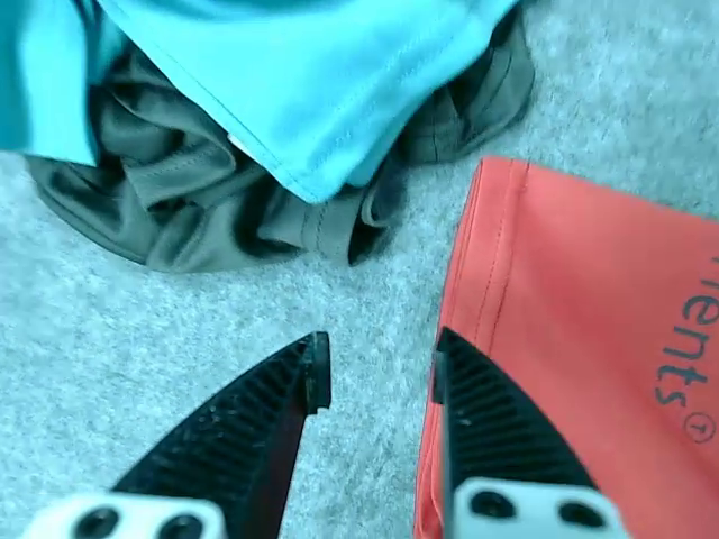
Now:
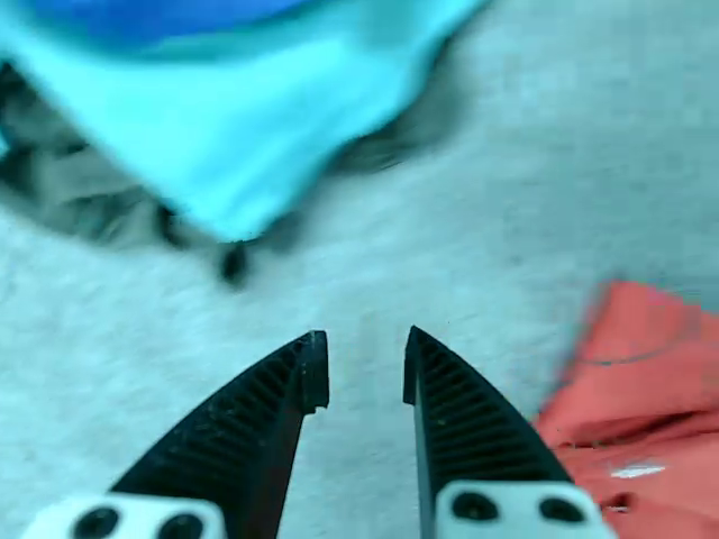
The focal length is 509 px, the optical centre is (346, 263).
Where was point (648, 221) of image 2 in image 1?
out of view
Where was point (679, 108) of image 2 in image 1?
out of view
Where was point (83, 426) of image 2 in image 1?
hidden
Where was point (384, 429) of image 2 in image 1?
hidden
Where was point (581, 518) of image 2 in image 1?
on the gripper
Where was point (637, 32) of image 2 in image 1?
out of view
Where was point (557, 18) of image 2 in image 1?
out of view
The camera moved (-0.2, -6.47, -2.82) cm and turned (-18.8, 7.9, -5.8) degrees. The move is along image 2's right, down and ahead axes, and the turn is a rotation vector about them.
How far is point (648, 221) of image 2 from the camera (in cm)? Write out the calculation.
Match in image 1: out of view, so can't triangulate
Depth by eye ~ 20.6 cm
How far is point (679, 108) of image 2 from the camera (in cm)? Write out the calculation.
Match in image 1: out of view, so can't triangulate
Depth by eye ~ 19.2 cm
